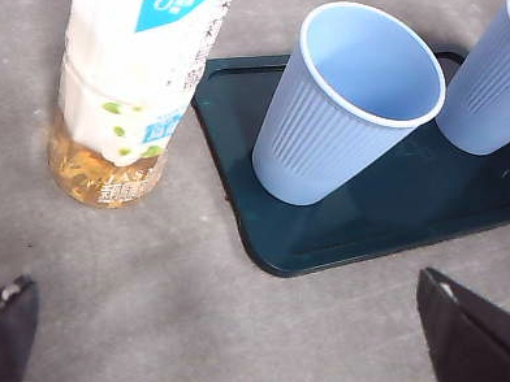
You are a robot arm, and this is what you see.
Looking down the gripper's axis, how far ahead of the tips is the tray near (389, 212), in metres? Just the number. 0.245
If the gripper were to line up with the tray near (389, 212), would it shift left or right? right
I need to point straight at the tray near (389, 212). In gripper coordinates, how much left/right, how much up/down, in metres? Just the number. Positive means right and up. [0.104, -0.105]
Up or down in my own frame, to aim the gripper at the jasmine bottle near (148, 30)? up
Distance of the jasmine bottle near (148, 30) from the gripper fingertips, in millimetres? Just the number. 126
